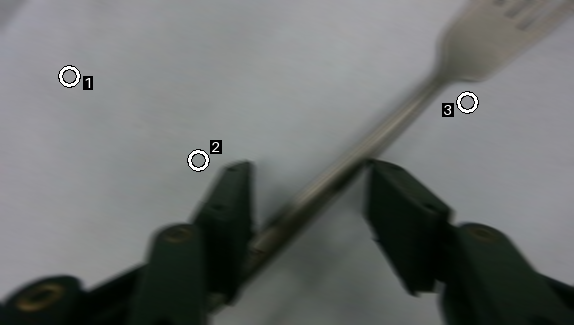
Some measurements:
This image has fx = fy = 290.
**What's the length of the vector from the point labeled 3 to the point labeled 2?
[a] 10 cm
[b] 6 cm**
a

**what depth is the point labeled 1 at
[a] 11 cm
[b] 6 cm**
a

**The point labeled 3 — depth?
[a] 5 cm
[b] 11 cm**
b

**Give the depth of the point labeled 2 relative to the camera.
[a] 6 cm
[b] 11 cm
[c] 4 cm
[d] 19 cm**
b

